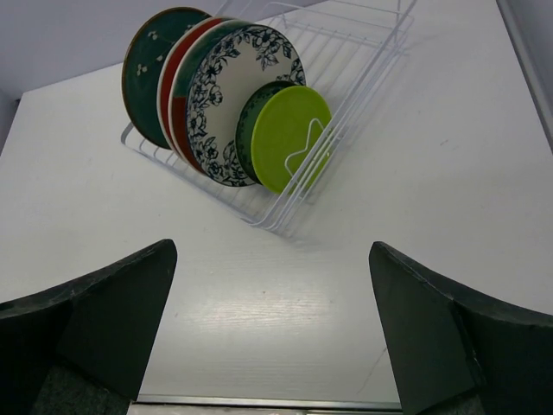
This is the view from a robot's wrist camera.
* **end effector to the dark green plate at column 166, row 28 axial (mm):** 406
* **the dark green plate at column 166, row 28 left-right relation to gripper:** left
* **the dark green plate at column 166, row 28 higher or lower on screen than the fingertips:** higher
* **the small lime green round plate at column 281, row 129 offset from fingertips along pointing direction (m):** 0.278
